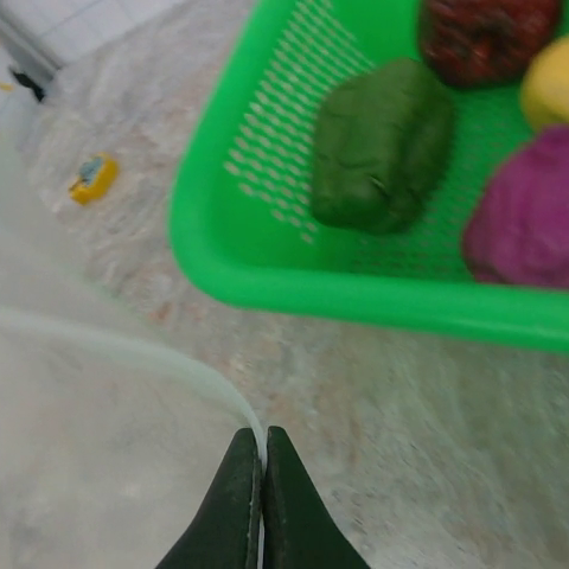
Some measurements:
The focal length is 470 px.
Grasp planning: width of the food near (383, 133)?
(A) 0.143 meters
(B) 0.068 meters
(B) 0.068 meters
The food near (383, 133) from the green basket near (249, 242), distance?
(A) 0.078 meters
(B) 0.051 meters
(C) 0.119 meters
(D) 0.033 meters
(A) 0.078 meters
